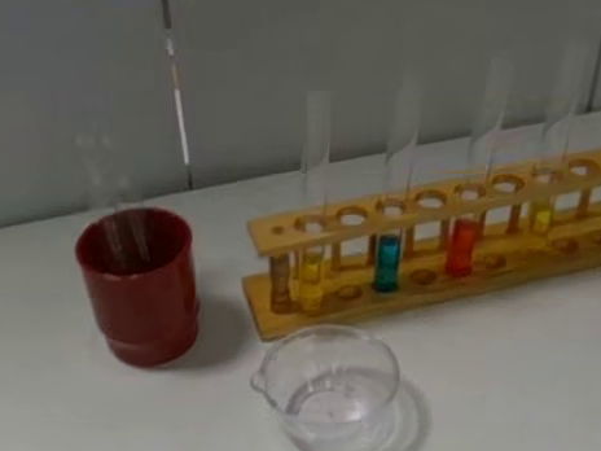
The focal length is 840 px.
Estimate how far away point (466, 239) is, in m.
0.611
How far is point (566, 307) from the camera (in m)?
0.600
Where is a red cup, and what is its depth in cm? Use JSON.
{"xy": [136, 241], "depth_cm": 60.2}
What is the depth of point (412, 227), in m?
0.592
